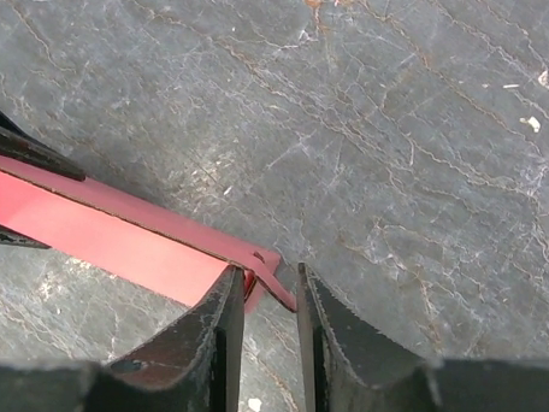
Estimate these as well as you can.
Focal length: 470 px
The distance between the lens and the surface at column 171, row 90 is 0.258 m.
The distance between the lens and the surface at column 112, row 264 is 0.165 m.
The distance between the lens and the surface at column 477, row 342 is 0.231 m.
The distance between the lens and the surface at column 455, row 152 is 0.244 m.
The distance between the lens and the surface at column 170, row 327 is 0.095 m.
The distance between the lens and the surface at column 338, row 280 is 0.239 m.
